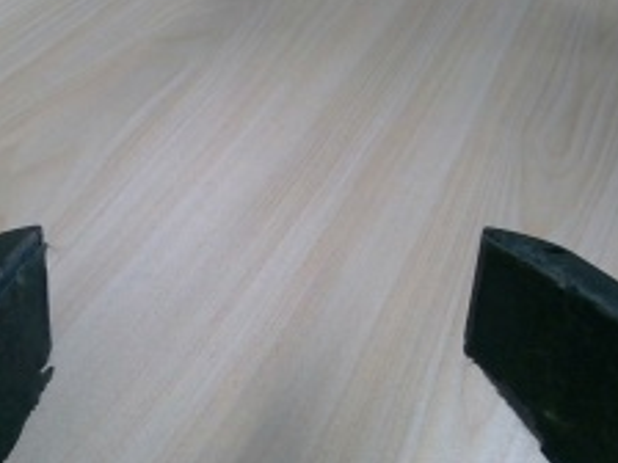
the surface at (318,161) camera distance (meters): 0.246
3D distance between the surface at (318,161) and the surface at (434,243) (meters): 0.055
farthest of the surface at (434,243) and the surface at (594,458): surface at (434,243)
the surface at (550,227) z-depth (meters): 0.244
